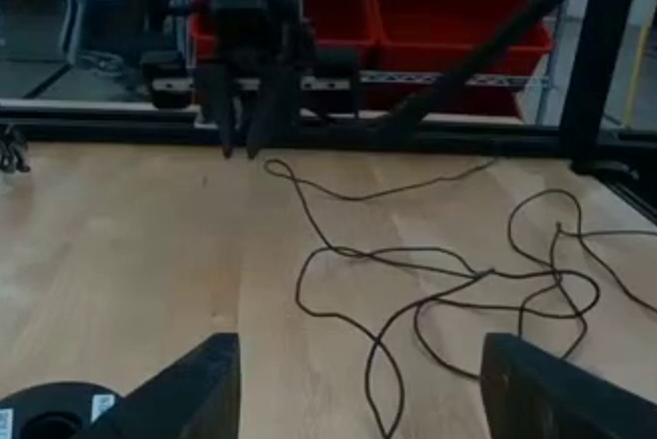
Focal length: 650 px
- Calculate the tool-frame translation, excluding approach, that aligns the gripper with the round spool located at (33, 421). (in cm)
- 13.0 cm left and 11.2 cm down.
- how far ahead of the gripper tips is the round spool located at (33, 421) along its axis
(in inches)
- 5.6 in.
